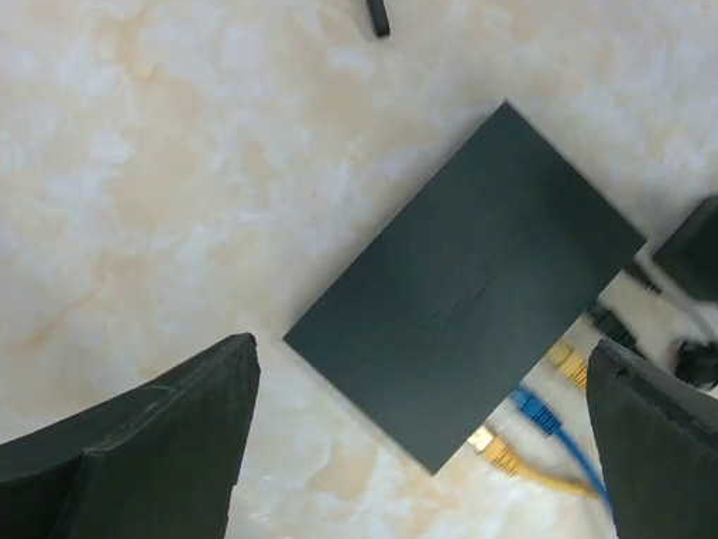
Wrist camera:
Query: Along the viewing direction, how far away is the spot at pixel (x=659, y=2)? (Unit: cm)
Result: 31.3 centimeters
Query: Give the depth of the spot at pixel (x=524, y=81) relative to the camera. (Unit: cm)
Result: 31.5 centimeters
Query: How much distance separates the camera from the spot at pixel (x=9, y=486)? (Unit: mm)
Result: 68 millimeters
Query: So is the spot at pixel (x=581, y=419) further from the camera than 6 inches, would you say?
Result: yes
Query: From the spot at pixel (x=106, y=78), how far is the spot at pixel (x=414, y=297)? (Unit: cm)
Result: 19.2 centimeters
